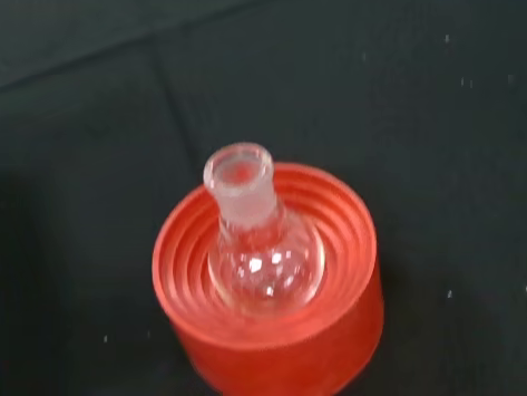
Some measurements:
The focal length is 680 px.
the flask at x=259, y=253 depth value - 27 cm
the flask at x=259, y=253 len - 7 cm
